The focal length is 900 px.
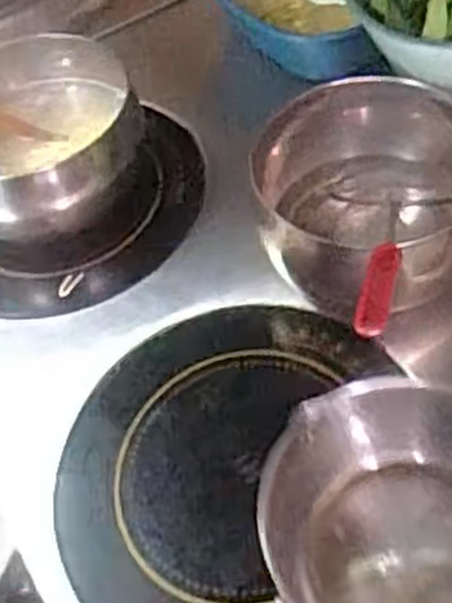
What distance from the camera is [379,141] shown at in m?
0.790

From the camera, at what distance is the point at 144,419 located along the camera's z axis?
717 mm

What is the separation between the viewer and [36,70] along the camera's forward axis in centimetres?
87.4

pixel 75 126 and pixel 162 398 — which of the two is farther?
pixel 75 126

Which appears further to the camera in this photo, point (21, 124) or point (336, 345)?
point (21, 124)

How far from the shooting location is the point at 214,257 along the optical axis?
829 mm

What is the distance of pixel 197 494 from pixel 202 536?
0.105 ft

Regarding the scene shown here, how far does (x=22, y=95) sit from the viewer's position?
898 mm

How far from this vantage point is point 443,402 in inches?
24.63

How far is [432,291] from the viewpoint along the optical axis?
0.731 metres

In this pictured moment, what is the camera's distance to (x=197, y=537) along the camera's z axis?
664 millimetres

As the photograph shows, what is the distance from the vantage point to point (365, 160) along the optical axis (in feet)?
2.665

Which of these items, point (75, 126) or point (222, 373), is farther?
point (75, 126)

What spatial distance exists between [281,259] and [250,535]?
21.9 cm

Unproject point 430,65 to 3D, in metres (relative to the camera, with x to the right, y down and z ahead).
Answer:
(0.168, -0.193, 0.709)

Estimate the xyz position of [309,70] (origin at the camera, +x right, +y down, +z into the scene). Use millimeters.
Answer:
(86, -239, 906)

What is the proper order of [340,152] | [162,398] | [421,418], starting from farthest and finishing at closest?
[340,152]
[162,398]
[421,418]

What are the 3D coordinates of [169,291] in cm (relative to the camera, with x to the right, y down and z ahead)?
(-5.0, -1.0, 81.6)

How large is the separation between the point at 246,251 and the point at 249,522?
9.69 inches

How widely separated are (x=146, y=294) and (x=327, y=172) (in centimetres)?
20.1

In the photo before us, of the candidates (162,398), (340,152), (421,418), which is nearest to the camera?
(421,418)

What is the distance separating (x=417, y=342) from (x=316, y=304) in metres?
0.094

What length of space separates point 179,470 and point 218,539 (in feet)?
0.194
